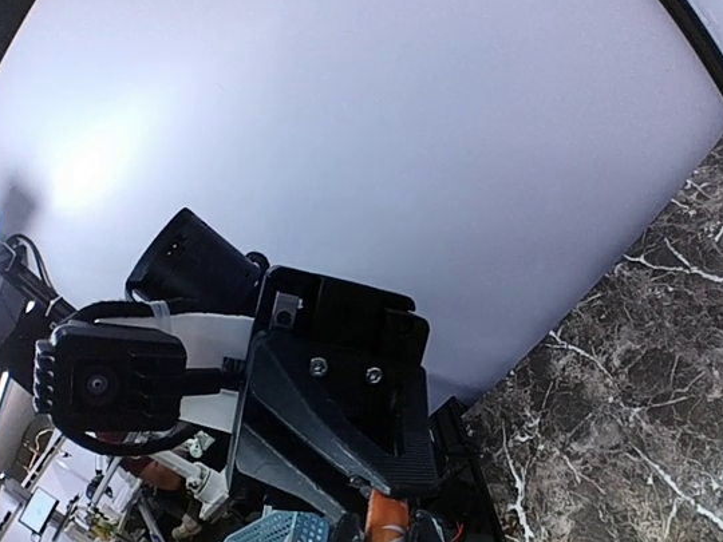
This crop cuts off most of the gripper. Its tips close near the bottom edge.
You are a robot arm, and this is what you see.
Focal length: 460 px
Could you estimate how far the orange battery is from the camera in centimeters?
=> ~9.4 cm
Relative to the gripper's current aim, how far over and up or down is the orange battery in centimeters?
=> 0.1 cm right / 0.1 cm up
